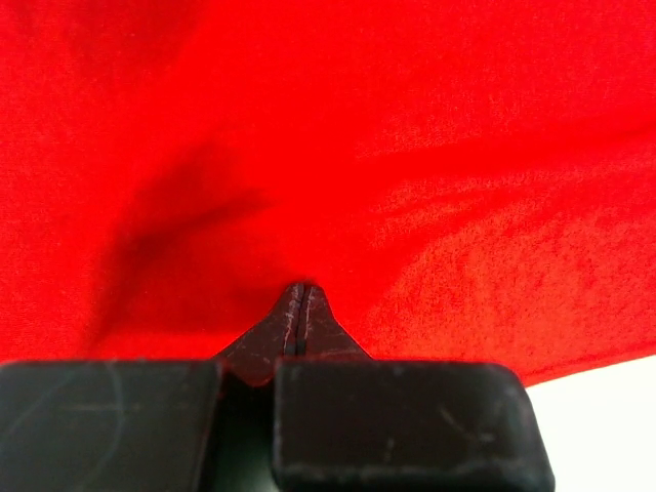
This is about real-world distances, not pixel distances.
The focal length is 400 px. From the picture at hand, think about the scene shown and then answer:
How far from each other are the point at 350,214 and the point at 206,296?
0.192ft

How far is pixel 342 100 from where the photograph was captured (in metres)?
0.119

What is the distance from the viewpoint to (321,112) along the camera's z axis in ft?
0.394

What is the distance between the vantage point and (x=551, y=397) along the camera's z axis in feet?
0.620

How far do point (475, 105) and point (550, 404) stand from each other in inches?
5.93

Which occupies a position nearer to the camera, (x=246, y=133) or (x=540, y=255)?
(x=246, y=133)

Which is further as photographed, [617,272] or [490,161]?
[617,272]

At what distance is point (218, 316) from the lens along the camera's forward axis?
0.482 ft

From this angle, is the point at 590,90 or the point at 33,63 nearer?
the point at 33,63

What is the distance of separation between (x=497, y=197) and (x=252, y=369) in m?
0.106

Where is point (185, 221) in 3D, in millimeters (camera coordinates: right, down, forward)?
(-44, -9, 130)

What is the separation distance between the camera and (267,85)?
4.53 inches

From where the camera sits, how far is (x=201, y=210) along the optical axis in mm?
129

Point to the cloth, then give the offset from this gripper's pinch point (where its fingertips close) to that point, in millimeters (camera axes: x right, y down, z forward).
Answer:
(337, 154), offset (11, -47, -23)

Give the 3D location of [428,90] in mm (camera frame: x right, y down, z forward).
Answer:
(33, -48, 121)

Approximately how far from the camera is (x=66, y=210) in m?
0.123

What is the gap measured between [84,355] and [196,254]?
6.6 cm

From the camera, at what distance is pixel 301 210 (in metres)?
0.134
